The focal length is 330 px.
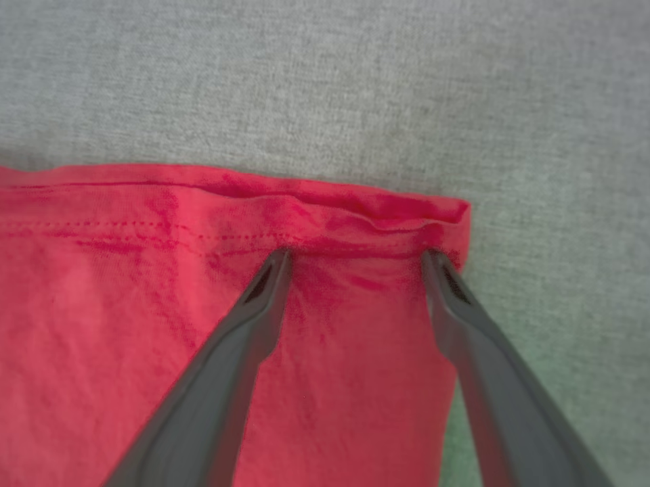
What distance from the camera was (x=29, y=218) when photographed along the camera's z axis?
136mm

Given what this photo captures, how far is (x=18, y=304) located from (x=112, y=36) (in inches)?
4.49

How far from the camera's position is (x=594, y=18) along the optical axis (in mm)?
98

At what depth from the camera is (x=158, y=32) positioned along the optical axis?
128 mm

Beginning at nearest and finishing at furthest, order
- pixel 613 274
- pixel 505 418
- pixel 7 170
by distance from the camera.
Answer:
pixel 505 418, pixel 613 274, pixel 7 170

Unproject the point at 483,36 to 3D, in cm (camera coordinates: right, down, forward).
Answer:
(5.3, -6.9, 10.4)

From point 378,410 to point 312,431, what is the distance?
25mm

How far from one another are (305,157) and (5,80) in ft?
0.449

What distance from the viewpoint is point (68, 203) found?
133mm

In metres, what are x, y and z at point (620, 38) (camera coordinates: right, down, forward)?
(0.097, -0.067, 0.096)

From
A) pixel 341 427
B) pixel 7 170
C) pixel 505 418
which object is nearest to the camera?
pixel 505 418

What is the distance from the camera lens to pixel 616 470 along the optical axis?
93mm

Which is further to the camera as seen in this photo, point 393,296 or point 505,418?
point 393,296

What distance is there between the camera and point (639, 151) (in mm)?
92

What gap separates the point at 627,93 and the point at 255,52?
12.6 cm

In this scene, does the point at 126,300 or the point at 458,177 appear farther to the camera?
the point at 126,300

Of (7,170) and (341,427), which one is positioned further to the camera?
(7,170)

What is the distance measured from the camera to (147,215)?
12.7 centimetres

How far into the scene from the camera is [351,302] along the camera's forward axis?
4.56 inches

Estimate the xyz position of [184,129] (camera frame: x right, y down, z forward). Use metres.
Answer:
(-0.053, -0.043, 0.128)

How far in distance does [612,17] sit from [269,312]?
145 mm

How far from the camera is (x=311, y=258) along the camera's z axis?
0.116 meters
